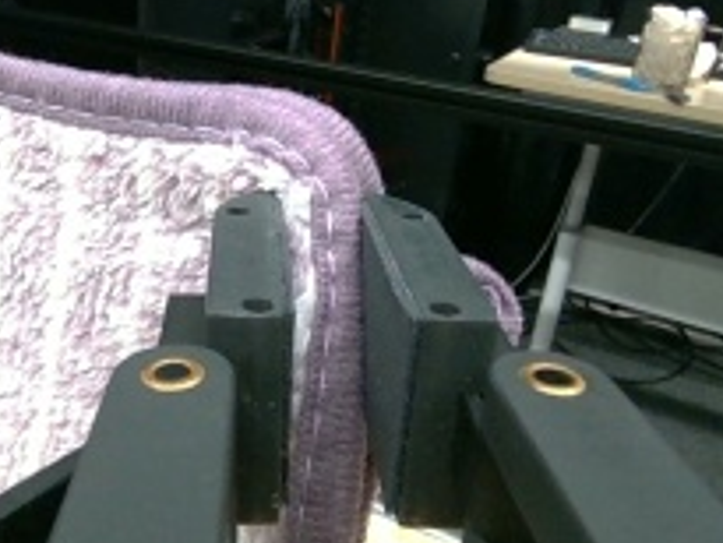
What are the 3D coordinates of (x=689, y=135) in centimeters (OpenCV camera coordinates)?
(37.1, -15.7, 92.9)

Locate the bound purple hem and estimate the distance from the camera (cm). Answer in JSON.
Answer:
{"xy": [329, 393], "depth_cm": 9.1}

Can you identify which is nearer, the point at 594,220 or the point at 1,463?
the point at 1,463

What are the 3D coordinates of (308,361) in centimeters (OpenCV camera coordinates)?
(-0.7, 1.1, 9.2)

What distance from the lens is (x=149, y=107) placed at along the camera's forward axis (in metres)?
0.108

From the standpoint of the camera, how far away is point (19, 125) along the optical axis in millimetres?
118

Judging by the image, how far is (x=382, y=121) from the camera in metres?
1.823

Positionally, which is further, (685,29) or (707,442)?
(707,442)

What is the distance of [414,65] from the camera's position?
1.658 metres

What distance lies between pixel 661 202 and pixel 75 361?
5.879 ft

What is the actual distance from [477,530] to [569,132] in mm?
944

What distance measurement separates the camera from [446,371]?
3.08 inches

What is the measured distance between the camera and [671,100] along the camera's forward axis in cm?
105.1

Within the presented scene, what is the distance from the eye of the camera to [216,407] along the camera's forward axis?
63 mm

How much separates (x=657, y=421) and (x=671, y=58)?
2.879 ft

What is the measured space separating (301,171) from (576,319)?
2039 mm

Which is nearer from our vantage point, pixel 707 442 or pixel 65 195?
pixel 65 195

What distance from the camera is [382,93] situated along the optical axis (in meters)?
1.039
